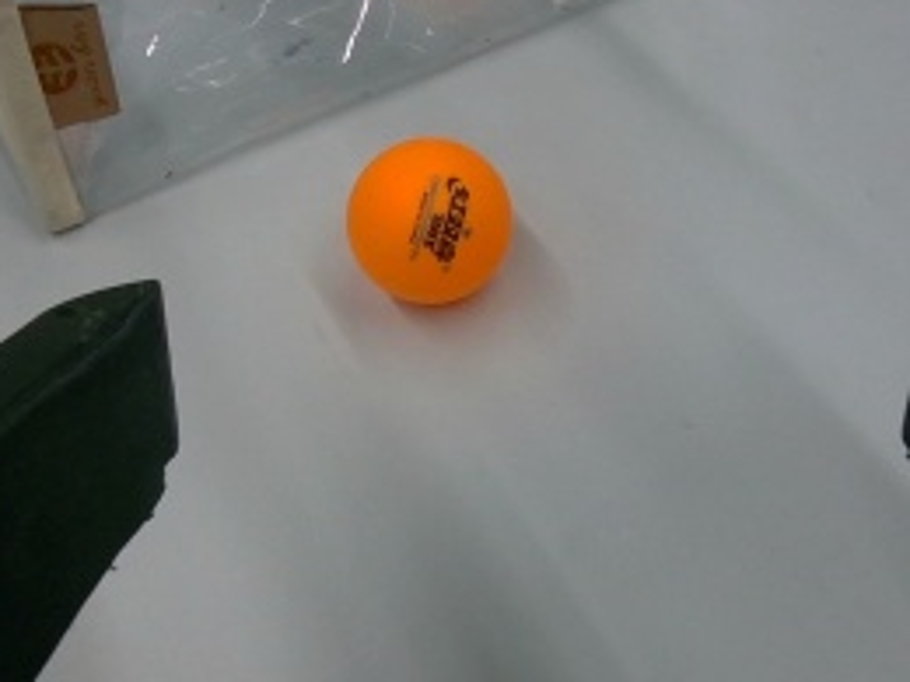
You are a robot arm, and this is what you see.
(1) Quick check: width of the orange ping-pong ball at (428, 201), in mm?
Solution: Something like 37 millimeters.
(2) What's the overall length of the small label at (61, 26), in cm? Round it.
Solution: Around 3 centimeters, longest side.
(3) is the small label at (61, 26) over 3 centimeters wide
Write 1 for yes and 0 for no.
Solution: 0
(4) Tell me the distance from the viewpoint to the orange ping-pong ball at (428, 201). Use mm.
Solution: 167 millimeters.
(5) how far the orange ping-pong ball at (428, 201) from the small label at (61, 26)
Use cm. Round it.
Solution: Estimated: 10 centimeters.
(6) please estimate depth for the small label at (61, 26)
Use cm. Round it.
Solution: Roughly 19 centimeters.
